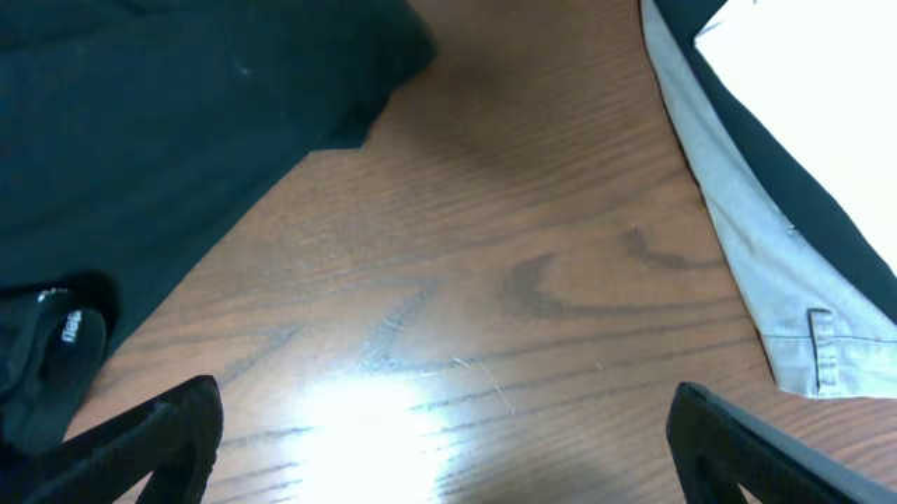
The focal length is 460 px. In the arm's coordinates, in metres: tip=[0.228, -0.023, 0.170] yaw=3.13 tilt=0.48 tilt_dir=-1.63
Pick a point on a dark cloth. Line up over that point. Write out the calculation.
Dark cloth: at (808, 205)
Going straight down, the gripper lands at: (438, 321)
Offset right in the image ≈ 0.202 m
Offset up in the image ≈ 0.067 m
Image right, in the arm's axes = (cos(yaw), sin(yaw)) = (cos(3.13), sin(3.13)) = (-1.000, 0.012)
Image up, in the arm's axes = (-sin(yaw), cos(yaw)) = (-0.012, -1.000)
Move = offset right × image right + offset up × image up = 0.202 × (-1.000, 0.012) + 0.067 × (-0.012, -1.000) = (-0.203, -0.065) m
Target = tip + move = (0.228, -0.023) + (-0.203, -0.065) = (0.025, -0.088) m
Length of the move = √((-0.203)² + (-0.065)²) = 0.213 m
Lined up before the move (within 0.02 m)? 0.213 ≥ 0.02, so no
